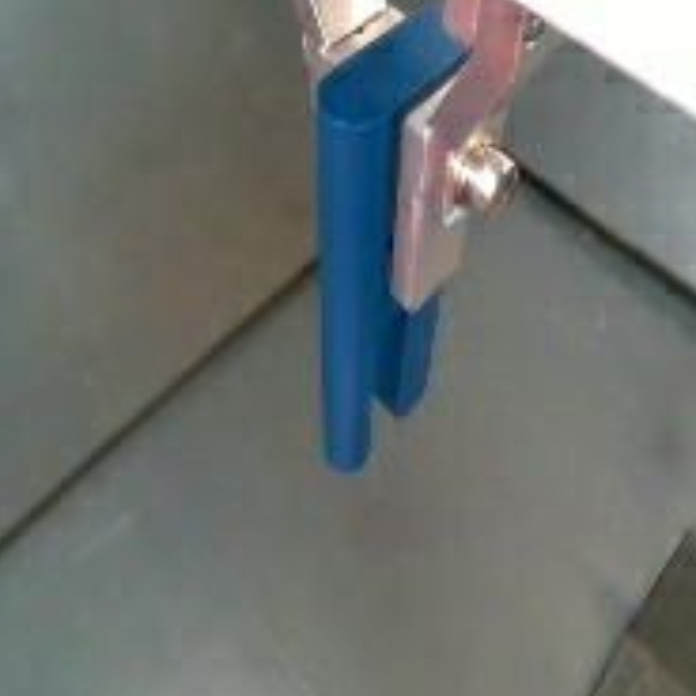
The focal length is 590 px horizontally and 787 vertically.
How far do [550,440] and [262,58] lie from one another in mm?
207

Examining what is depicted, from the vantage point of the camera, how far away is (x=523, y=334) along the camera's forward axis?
315 millimetres

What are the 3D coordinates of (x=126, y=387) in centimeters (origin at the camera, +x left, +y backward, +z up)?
(10.5, -28.2, -1.4)

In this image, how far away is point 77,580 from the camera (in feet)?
0.836

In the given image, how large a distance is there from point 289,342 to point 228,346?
32 mm

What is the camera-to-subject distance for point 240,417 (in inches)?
11.54

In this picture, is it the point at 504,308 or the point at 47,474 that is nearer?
the point at 47,474

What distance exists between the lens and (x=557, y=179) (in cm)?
35.4

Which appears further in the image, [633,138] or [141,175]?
[633,138]

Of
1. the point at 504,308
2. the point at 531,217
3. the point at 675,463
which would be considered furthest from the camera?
the point at 531,217

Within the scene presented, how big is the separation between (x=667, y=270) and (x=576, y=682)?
0.593 feet

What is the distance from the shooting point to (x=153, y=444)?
0.287 m

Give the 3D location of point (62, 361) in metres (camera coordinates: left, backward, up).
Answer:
(0.129, -0.267, -0.005)

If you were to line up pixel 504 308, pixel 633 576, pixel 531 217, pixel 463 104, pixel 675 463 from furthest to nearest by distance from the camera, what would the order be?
pixel 531 217 → pixel 504 308 → pixel 675 463 → pixel 633 576 → pixel 463 104

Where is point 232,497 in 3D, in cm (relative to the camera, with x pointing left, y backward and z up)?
(5.3, -27.3, -5.2)

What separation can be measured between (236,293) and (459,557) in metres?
0.149

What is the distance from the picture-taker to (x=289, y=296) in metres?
0.330

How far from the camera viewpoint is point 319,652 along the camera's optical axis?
9.43 inches

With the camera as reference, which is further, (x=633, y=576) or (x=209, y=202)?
(x=209, y=202)

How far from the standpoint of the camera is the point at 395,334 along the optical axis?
0.171 metres

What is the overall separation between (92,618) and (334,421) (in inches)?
5.73

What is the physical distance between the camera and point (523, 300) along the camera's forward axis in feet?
1.070

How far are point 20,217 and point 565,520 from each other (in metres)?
0.261
